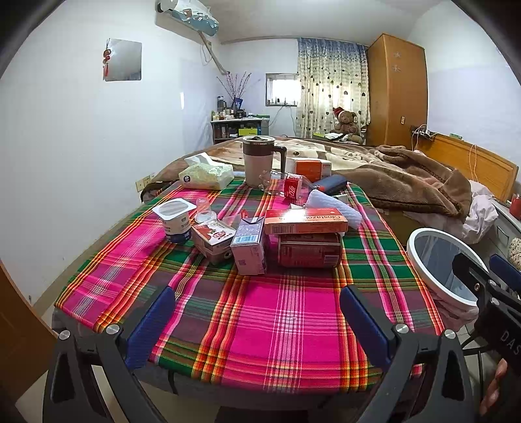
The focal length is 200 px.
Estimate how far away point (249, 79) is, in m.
2.316
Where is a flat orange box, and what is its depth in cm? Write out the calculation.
Location: (304, 221)
Edge pixels: (264, 222), (346, 219)
Apparent size = sqrt((346 - 264)^2 + (222 - 219)^2) = 82 px
Real size ≈ 10.9 cm
Distance = focal length * real size / apparent size = 200 * 10.9 / 82 = 26.6 cm
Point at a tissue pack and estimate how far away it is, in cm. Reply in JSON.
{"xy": [207, 173], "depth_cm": 51.0}
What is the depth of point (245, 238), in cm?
24.7
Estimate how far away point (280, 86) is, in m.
2.326
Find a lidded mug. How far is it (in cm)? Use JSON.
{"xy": [259, 164], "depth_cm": 50.9}
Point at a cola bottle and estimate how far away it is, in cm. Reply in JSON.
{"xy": [293, 188], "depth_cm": 44.5}
